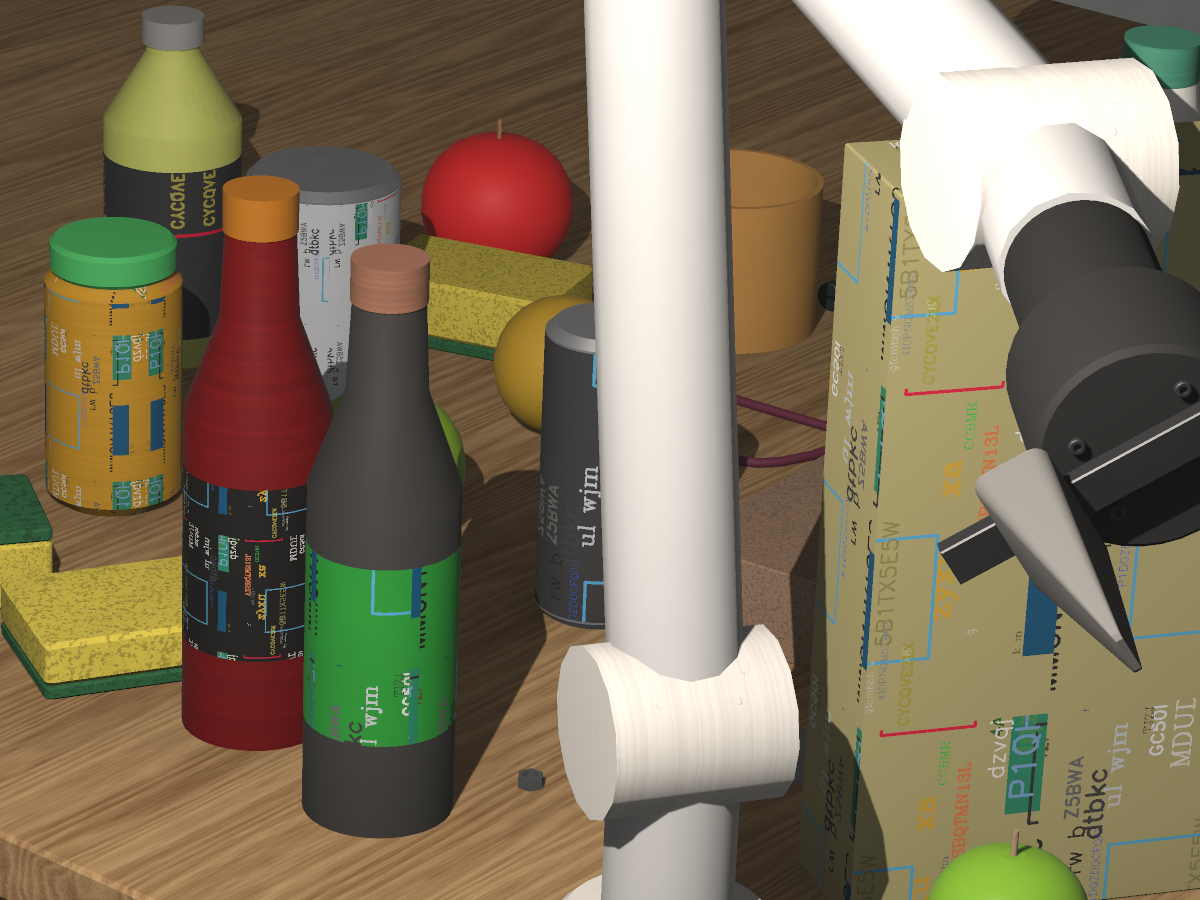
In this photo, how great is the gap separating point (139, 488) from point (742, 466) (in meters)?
0.29

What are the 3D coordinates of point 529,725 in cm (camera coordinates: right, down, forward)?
(-2.9, 11.4, 185.4)

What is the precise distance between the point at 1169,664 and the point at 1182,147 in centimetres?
19.9

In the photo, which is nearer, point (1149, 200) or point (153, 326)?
point (1149, 200)

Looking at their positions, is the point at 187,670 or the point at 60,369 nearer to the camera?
the point at 187,670

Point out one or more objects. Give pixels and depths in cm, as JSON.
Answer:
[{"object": "nut", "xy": [530, 779], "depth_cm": 179.8}]

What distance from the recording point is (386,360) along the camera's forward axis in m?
1.70

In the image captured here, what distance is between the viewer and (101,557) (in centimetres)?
199.0

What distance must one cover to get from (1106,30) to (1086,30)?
1.3 centimetres

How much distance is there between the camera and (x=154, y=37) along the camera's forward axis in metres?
2.15

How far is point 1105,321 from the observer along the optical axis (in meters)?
1.28

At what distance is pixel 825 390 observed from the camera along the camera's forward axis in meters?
2.21

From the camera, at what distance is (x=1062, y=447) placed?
1.27 m

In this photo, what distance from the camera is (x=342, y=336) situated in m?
2.14

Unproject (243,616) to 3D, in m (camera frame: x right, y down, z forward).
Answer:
(-0.143, 0.067, 1.799)

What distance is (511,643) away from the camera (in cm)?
192.6

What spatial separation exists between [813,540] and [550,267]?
35.6 cm

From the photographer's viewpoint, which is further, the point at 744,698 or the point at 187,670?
the point at 187,670
